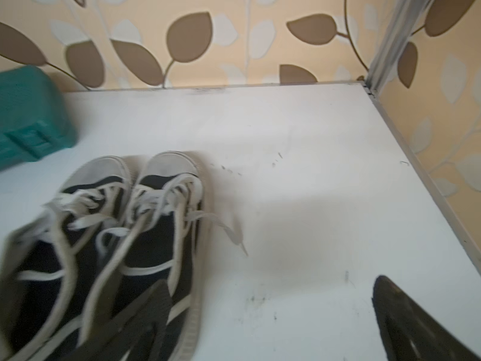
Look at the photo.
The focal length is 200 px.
Input: what sideways move puts the gripper in line with the black canvas shoe at pixel [59, 273]?
Output: 19.3 cm to the left
Input: Which side would I find the green tool case at pixel [29, 139] on relative to my fingers, left or right?
Output: left
Input: How far ahead along the tool axis is the green tool case at pixel [29, 139] from the TCP?
Output: 23.2 cm
Input: Distance the end effector must still advance to draw even with the black canvas shoe at pixel [59, 273]?
Output: 6.6 cm
